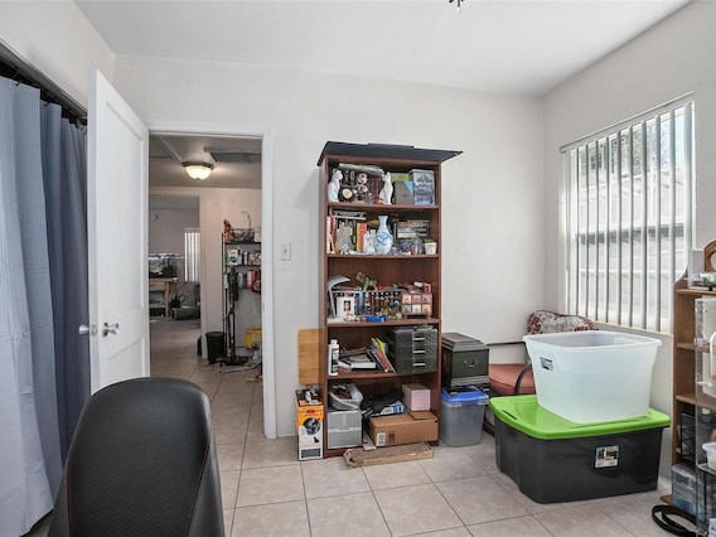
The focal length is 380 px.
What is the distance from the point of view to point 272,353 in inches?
106

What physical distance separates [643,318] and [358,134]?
2271 mm

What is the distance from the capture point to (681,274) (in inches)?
86.2

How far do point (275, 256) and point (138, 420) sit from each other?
1.79 meters

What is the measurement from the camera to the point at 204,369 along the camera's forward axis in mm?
4636

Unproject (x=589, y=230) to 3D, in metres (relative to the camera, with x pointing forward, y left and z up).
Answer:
(2.82, -1.72, 0.29)

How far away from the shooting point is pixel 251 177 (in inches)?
207

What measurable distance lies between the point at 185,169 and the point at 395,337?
3.63 metres

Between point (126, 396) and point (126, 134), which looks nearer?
point (126, 396)

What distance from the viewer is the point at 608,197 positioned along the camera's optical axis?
2.66m

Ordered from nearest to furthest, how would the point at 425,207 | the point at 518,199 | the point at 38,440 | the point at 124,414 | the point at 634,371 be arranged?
the point at 124,414
the point at 38,440
the point at 634,371
the point at 425,207
the point at 518,199

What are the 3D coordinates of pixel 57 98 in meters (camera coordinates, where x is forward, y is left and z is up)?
(2.01, 1.63, 0.92)

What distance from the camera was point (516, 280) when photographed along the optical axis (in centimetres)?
318

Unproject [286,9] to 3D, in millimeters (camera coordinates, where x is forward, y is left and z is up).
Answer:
(2085, 397, 1443)

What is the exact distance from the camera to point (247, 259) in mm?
5294

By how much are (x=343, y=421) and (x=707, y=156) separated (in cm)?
254

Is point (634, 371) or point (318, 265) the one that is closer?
point (634, 371)

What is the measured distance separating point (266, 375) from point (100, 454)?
1.74 m

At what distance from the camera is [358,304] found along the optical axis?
2.60 metres

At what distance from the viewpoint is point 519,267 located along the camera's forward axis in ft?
10.4

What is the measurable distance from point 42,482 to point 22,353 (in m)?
0.62

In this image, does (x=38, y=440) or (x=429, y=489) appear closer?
(x=38, y=440)

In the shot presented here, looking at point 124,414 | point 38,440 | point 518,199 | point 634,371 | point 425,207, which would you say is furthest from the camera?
point 518,199
